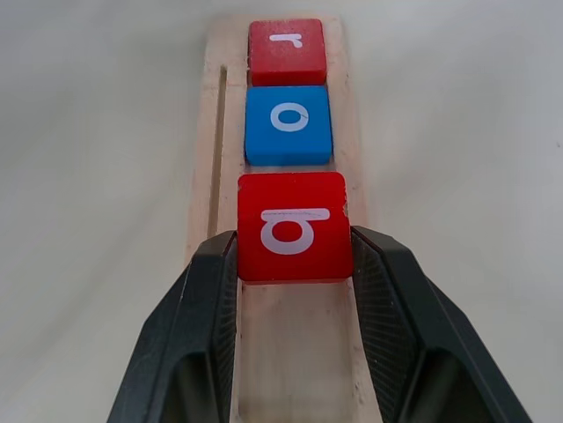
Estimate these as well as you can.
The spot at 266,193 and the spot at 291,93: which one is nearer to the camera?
The spot at 266,193.
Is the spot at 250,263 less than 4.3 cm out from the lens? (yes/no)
No.
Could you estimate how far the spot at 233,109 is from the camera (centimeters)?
Approx. 13.4 cm.
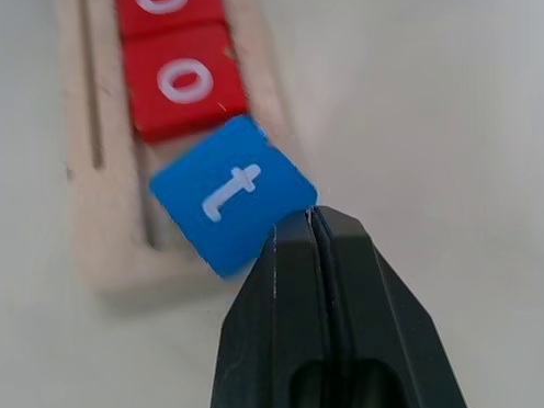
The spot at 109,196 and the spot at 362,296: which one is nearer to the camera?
The spot at 362,296.
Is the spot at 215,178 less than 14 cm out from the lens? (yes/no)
Yes.
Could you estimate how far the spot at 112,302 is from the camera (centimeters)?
Approx. 11.6 cm.
